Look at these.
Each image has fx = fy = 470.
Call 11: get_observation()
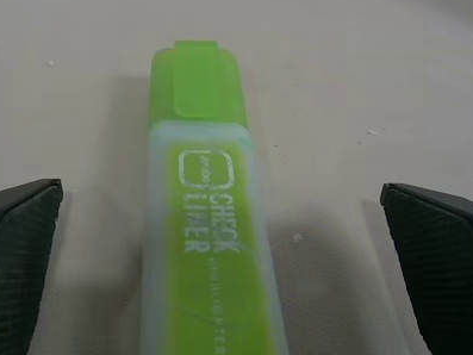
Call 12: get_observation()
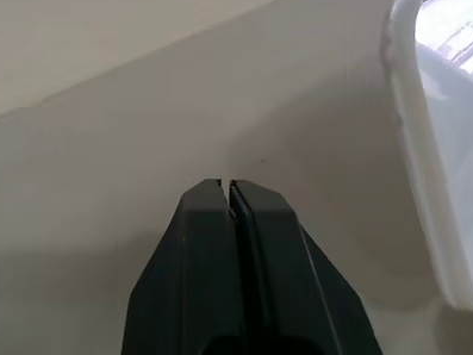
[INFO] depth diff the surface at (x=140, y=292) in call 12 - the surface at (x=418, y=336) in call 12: -87 millimetres.
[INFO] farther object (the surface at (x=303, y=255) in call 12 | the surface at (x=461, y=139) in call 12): The surface at (x=461, y=139) in call 12.
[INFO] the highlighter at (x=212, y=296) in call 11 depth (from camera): 78 millimetres.
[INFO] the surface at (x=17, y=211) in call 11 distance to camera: 73 millimetres.
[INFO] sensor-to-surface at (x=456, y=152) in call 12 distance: 127 millimetres.
